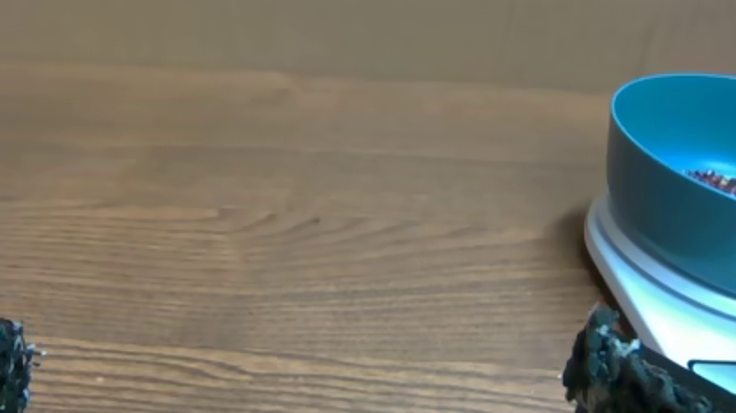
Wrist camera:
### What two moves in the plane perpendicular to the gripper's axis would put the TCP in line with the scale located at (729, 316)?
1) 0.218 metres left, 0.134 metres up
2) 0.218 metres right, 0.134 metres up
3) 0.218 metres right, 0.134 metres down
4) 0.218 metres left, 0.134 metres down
3

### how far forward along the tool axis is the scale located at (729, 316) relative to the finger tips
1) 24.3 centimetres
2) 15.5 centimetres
2

